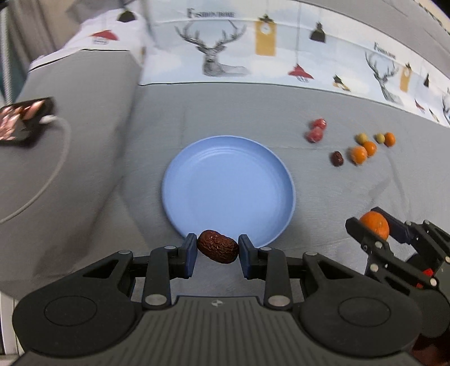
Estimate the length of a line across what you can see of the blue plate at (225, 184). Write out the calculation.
Actual span: about 19.9 cm
Opposite edges: (163, 179), (295, 199)
Span in pixels = sqrt((295 - 163)^2 + (199 - 179)^2) = 134 px
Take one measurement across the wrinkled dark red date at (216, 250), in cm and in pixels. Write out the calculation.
Actual span: about 1.8 cm
Opposite edges: (212, 259), (223, 235)
Span in pixels = sqrt((223 - 212)^2 + (259 - 235)^2) = 26 px
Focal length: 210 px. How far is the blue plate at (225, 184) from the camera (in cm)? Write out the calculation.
Depth = focal length * actual span / span in pixels = 210 * 19.9 / 134 = 31.2 cm
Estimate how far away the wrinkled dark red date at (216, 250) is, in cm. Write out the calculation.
Depth = focal length * actual span / span in pixels = 210 * 1.8 / 26 = 14.5 cm
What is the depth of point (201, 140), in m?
0.338
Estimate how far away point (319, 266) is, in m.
0.087
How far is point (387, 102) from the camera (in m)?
0.488
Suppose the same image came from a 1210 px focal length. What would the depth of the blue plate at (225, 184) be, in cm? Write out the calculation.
Depth = focal length * actual span / span in pixels = 1210 * 19.9 / 134 = 179.7 cm
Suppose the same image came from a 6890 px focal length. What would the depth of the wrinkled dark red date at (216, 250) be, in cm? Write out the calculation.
Depth = focal length * actual span / span in pixels = 6890 * 1.8 / 26 = 477.0 cm
